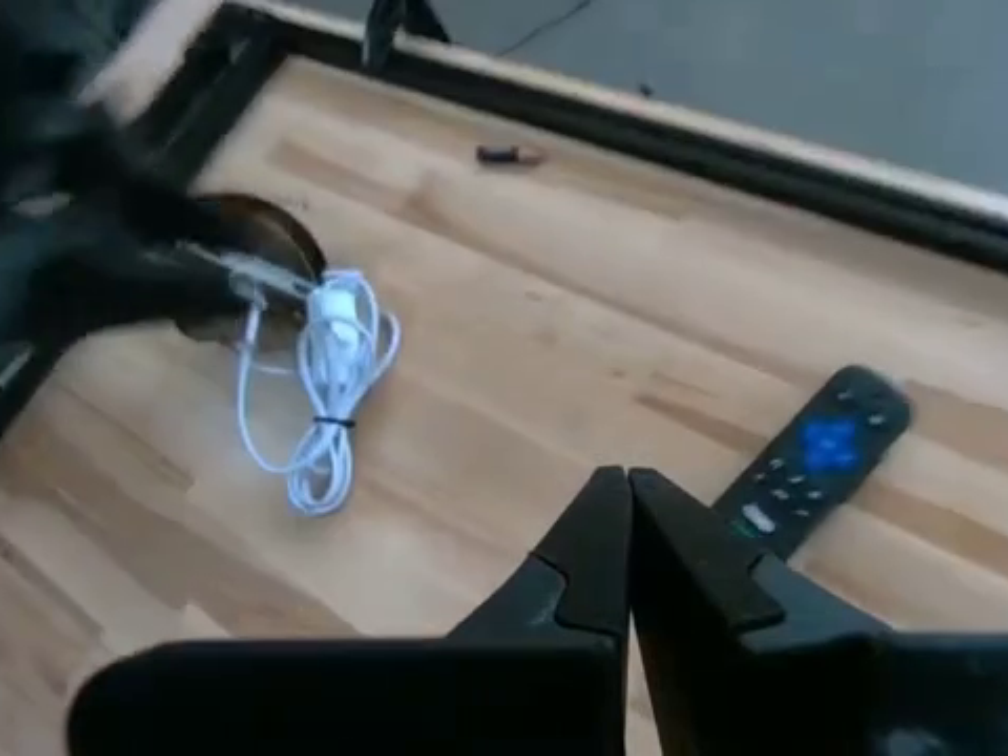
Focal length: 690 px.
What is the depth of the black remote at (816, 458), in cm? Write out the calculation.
Actual span ≈ 4.1 cm
Opposite edges: (785, 429), (853, 492)
Apparent span = √((853 − 785)² + (492 − 429)²) = 93 px
Depth = focal length × actual span ÷ apparent span = 690 × 4.1 ÷ 93 = 30.4 cm
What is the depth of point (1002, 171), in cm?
127.9
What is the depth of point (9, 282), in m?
0.22
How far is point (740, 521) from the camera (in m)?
0.32
